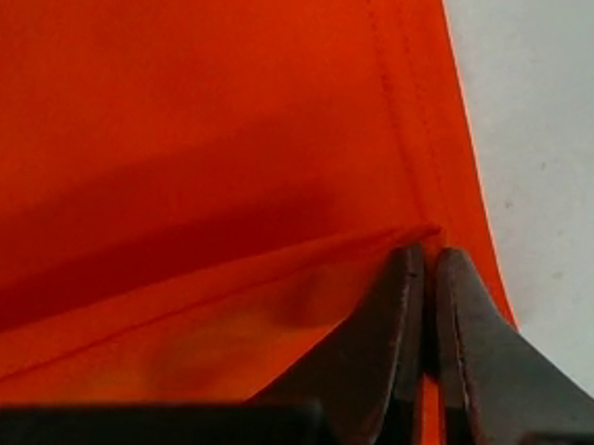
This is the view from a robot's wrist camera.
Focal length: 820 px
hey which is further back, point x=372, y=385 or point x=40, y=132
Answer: Point x=40, y=132.
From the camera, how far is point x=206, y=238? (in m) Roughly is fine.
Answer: 0.19 m.
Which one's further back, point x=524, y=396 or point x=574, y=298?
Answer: Point x=574, y=298.
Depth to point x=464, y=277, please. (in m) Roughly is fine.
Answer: 0.12 m.
